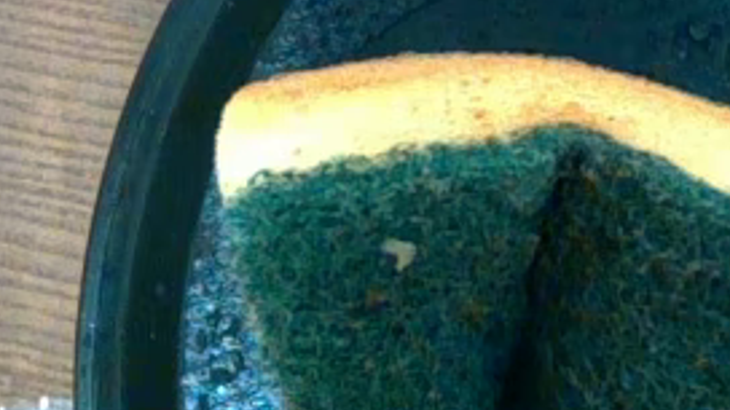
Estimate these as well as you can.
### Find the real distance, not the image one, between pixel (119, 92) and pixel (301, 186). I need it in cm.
about 15.2 cm

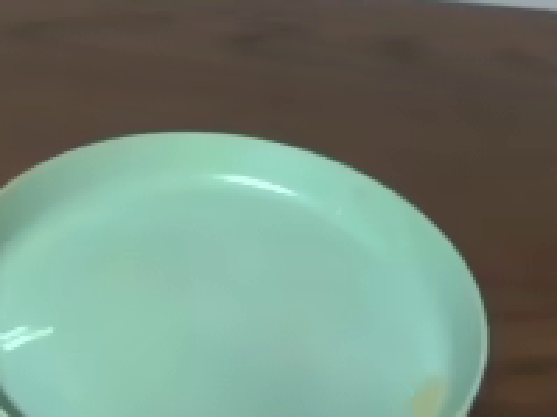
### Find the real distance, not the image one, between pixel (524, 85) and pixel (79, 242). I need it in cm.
about 29.6 cm

